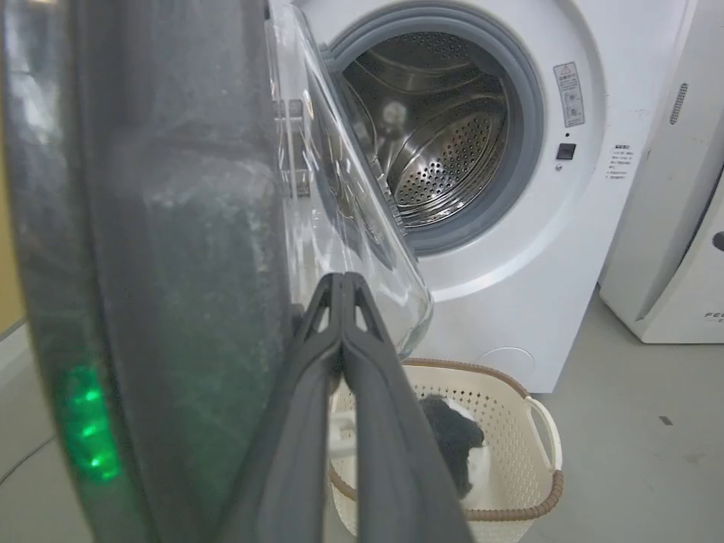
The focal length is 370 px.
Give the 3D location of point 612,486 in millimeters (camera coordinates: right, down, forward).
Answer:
(401, 345, 591)

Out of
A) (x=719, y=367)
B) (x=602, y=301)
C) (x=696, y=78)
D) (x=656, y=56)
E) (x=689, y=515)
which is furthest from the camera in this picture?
(x=602, y=301)

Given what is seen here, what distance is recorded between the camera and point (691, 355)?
0.859 meters

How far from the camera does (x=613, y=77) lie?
1.458ft

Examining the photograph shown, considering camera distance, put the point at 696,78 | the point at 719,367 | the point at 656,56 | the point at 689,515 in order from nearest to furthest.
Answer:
the point at 656,56 → the point at 689,515 → the point at 696,78 → the point at 719,367

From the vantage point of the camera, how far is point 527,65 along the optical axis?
454 millimetres

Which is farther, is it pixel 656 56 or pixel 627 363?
pixel 627 363

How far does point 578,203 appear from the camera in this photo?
52.7 centimetres

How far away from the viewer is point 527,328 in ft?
2.094

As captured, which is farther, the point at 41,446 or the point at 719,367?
the point at 719,367

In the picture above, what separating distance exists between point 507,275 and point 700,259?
1.617 feet

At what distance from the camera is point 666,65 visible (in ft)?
1.425

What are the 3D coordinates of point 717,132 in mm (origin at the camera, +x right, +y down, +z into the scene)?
(658, -257, 659)

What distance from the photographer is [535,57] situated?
0.452m

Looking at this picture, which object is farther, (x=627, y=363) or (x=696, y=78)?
(x=627, y=363)

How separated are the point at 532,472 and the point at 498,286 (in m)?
0.264

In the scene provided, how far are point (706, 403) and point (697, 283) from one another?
24.5 cm

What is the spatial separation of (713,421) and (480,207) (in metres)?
0.643

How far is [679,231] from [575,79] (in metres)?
0.525

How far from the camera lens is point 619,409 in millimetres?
729

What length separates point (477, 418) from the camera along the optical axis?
64.0cm

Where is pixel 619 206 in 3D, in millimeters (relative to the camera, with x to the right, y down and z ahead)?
(368, -94, 527)

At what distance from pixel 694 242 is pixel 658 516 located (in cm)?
52.6
